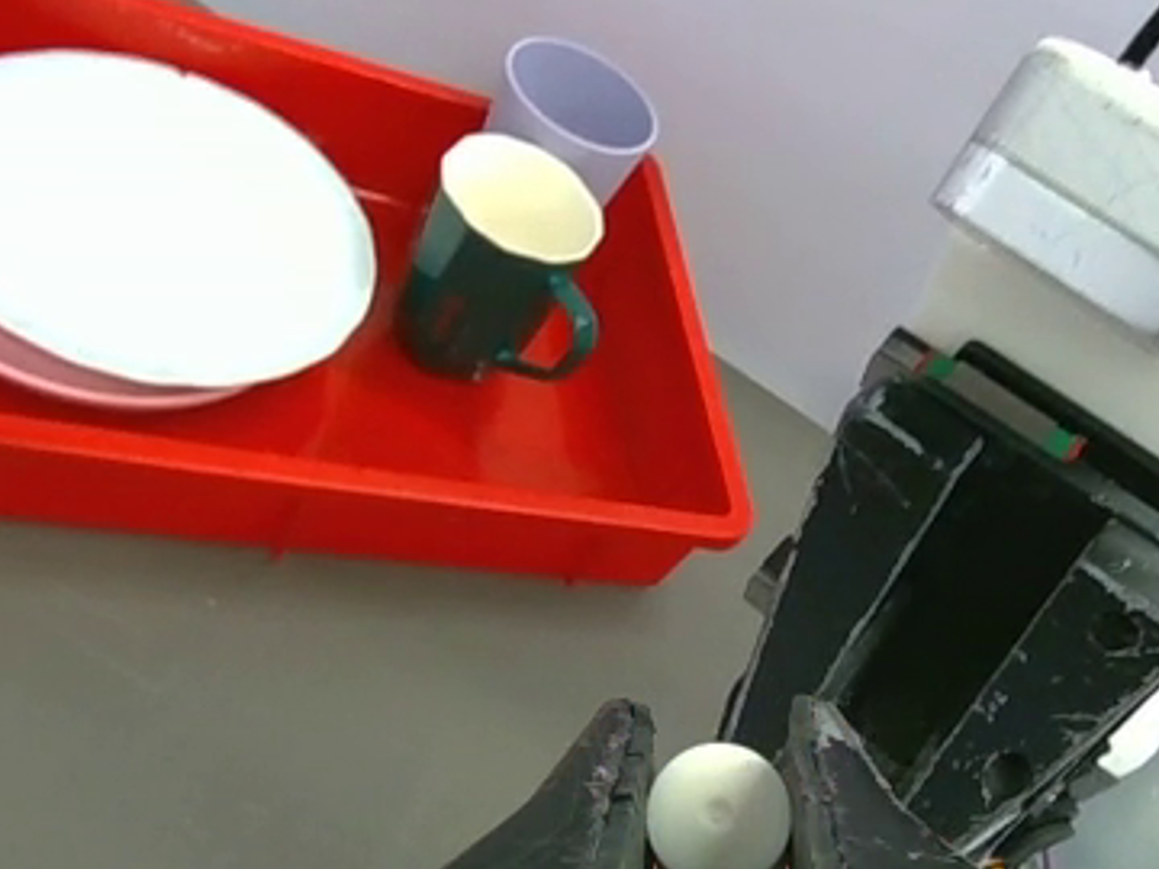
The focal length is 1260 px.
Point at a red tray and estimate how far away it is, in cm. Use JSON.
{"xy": [368, 420], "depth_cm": 64.5}
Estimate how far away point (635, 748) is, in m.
0.125
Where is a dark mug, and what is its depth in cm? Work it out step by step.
Location: (513, 226)
Opposite edges: (497, 369), (504, 137)
Size in pixels = sqrt((504 - 497)^2 + (369 - 137)^2) = 232 px
True size: about 11.6 cm
Distance from the camera = focal length * true size / size in pixels = 1260 * 11.6 / 232 = 63.0 cm
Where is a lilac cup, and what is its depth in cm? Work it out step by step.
Location: (571, 101)
Opposite edges: (505, 69), (642, 154)
Size in pixels = sqrt((642 - 505)^2 + (154 - 69)^2) = 161 px
True size: about 8.5 cm
Distance from the camera = focal length * true size / size in pixels = 1260 * 8.5 / 161 = 66.5 cm
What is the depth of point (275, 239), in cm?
62.5
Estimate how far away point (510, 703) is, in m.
0.597
